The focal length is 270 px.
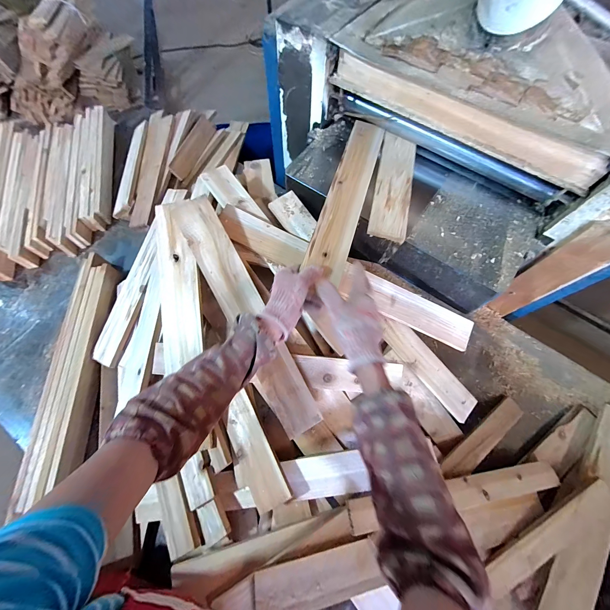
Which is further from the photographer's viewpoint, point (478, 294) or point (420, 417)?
point (420, 417)

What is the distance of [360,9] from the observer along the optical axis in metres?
0.56

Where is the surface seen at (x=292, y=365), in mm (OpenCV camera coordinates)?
(-24, 119, 522)

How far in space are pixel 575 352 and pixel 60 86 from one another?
3.08 m

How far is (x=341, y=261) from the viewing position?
50.1 centimetres

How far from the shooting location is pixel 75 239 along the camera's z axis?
79.7cm

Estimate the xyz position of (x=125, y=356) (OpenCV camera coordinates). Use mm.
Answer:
(-414, 119, 619)

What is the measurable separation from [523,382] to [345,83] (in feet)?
2.79

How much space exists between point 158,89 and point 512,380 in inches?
97.12

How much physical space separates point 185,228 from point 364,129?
0.48 metres

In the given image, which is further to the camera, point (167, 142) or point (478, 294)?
point (167, 142)

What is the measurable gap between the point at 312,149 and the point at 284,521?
80.5 cm

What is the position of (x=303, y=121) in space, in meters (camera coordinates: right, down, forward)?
(-0.005, -0.471, 0.686)

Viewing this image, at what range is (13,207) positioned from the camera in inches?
31.67

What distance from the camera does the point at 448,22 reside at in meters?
0.44

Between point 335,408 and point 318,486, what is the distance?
5.55 inches

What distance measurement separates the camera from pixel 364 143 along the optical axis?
633 millimetres

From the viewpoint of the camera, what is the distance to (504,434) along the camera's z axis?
2.062 ft

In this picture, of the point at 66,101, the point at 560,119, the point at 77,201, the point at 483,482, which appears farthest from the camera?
the point at 66,101

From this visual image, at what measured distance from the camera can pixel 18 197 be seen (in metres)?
0.82

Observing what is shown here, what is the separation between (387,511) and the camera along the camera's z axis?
0.31m

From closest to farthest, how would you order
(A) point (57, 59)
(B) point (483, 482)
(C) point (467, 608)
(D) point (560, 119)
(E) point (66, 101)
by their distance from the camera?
(C) point (467, 608) < (D) point (560, 119) < (B) point (483, 482) < (A) point (57, 59) < (E) point (66, 101)

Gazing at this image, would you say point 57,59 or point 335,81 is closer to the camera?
point 335,81
